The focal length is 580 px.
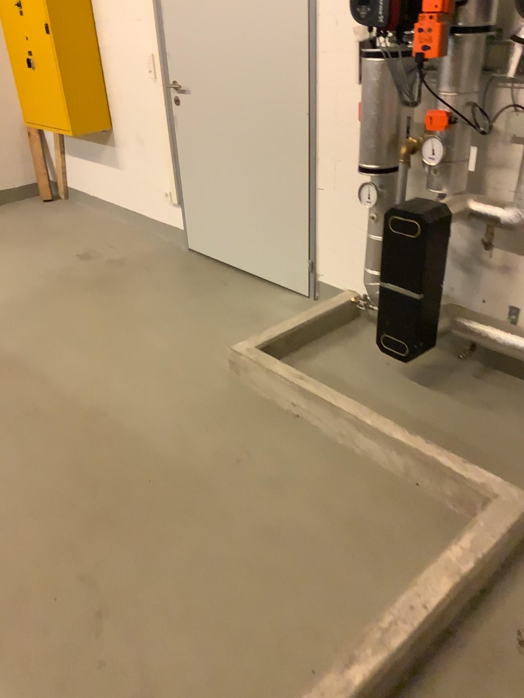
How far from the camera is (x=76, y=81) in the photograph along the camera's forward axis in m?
3.94

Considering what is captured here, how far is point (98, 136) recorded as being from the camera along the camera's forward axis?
13.8 ft

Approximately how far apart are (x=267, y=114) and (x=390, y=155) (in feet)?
3.11

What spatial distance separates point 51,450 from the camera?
7.17 ft

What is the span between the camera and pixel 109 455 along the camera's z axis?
7.04 feet

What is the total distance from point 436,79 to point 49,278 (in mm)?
2572

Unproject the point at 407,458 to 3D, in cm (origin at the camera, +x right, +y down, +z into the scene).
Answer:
(49, 39, 195)

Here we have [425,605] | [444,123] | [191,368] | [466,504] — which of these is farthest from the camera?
[191,368]

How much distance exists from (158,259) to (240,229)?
674 millimetres

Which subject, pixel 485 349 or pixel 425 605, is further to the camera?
pixel 485 349

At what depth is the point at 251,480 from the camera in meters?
2.00

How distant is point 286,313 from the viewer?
9.92ft

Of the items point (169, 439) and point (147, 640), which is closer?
point (147, 640)

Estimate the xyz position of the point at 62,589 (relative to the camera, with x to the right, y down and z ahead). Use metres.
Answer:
(-0.56, 0.70, 1.65)

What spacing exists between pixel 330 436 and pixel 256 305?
3.81 ft

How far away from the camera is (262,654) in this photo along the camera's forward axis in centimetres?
146

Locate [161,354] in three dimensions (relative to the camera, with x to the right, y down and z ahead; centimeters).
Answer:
(-47, 6, 275)

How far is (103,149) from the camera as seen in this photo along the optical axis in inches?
175

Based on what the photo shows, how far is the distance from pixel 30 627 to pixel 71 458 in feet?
2.22

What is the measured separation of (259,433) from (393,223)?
0.92m

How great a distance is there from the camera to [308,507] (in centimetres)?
188

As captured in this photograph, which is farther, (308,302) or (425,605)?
(308,302)

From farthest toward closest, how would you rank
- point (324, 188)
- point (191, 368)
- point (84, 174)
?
1. point (84, 174)
2. point (324, 188)
3. point (191, 368)
